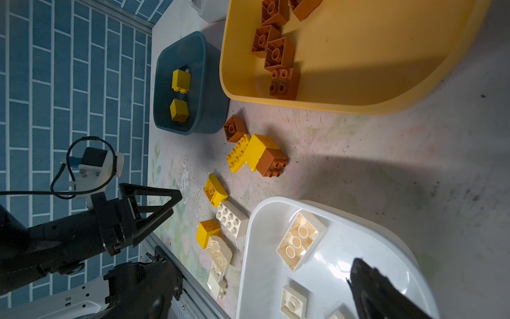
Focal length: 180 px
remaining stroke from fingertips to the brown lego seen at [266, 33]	25.0 cm
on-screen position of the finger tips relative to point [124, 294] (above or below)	above
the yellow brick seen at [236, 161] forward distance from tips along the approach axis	22.1 cm
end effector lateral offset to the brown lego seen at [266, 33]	right by 1.4 cm
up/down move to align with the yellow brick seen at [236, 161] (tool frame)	down by 4.5 cm
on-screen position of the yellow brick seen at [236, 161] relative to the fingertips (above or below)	above
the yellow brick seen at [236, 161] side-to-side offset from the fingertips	left by 3.6 cm
